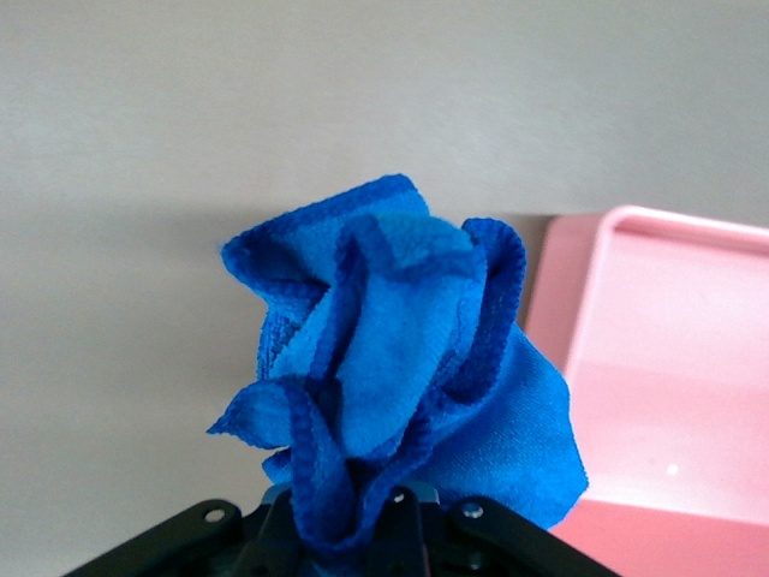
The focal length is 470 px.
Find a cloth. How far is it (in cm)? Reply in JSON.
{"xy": [399, 372], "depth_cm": 11.1}
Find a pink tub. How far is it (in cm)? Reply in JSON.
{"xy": [650, 307], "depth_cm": 33.5}
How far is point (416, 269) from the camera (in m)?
0.11
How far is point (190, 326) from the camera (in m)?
0.34
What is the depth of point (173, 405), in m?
0.35
